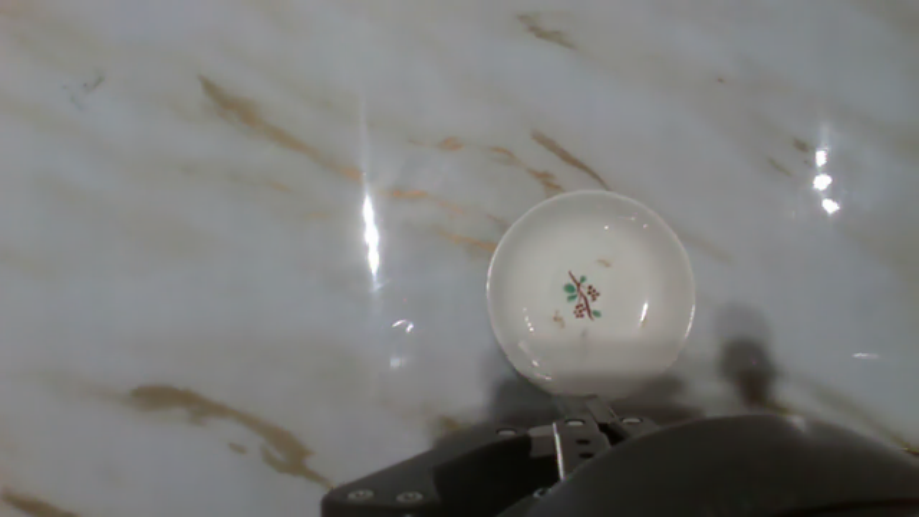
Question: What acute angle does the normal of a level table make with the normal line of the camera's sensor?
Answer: Approximately 5°

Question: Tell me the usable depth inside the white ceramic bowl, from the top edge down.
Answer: Approximately 1 centimeter

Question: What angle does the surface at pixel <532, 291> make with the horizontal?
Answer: Approximately 10°

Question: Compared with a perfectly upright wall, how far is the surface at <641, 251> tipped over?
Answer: Approximately 67°

